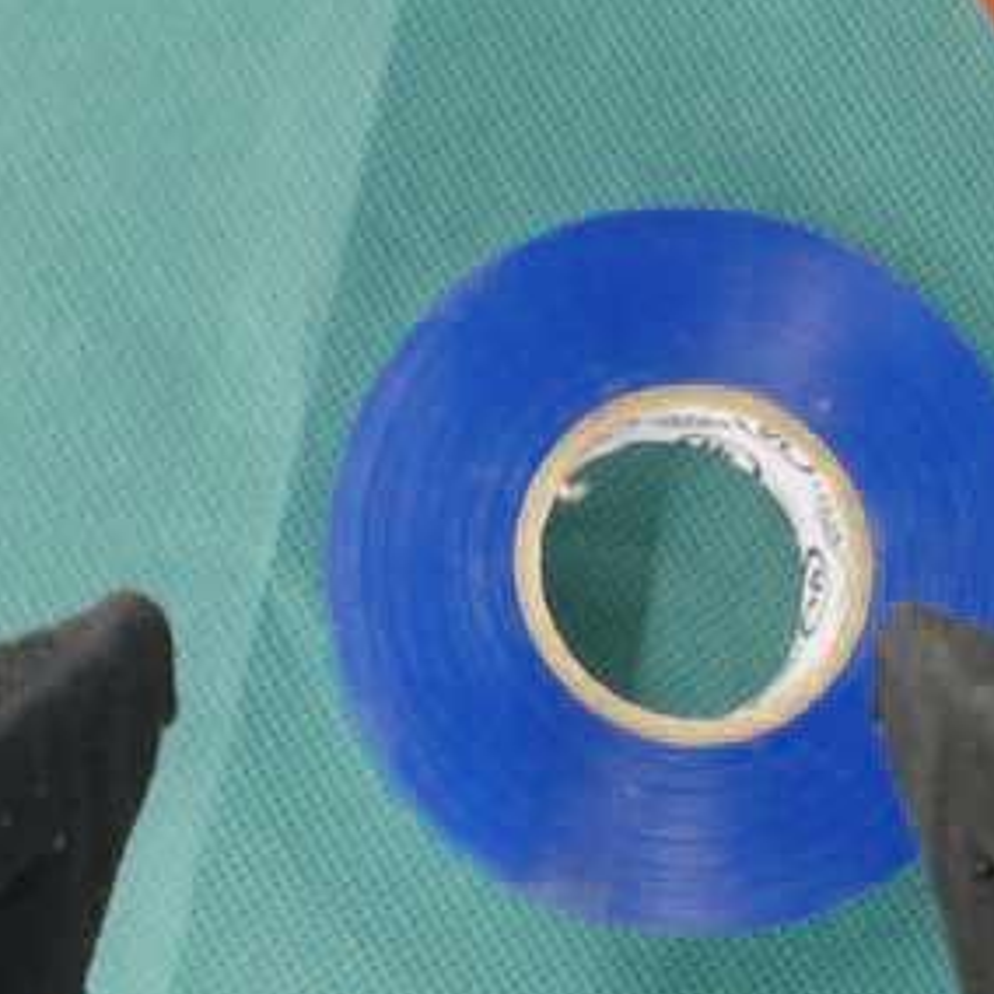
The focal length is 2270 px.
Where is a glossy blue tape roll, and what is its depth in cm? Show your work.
Location: (743, 337)
Edge pixels: (499, 877), (853, 257)
Size in pixels = sqrt((853 - 499)^2 + (877 - 257)^2) = 714 px
Physical size: about 7.4 cm
Distance from the camera = focal length * physical size / size in pixels = 2270 * 7.4 / 714 = 23.5 cm
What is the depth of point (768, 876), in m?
0.23
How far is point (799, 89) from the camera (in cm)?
25.8
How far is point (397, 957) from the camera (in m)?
0.24
